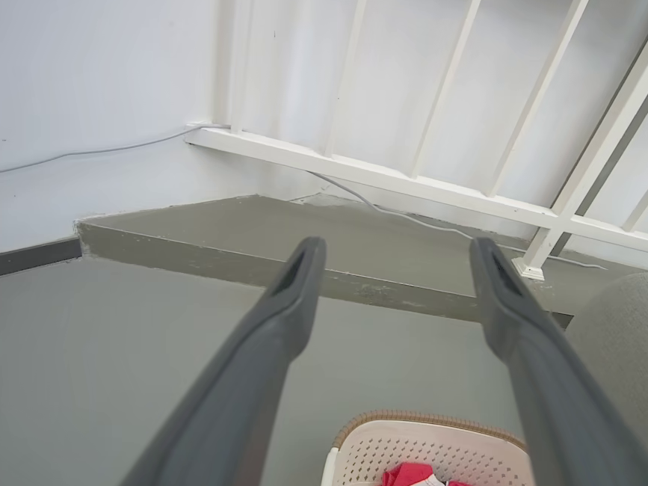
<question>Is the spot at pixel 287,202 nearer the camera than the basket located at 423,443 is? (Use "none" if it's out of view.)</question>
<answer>No</answer>
